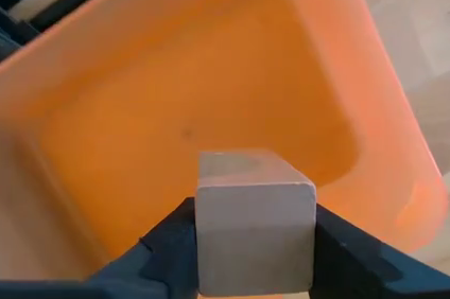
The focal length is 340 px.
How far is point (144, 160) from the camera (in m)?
0.20
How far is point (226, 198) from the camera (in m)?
0.08
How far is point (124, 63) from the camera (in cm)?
18.6
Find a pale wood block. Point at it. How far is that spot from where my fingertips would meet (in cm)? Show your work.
Where the fingertips would meet: pixel (249, 219), depth ≈ 11.0 cm
Pale wood block: pixel (256, 214), depth ≈ 8.4 cm
Forward = object depth - fingertip depth = 8.4 - 11.0 = -2.6 cm
Right of the fingertips ≈ -0.1 cm
Down from the fingertips ≈ -0.6 cm
Distance = sqrt(forward^2 + right^2 + down^2) = sqrt((-2.6)^2 + (-0.1)^2 + (-0.6)^2) = 2.7 cm
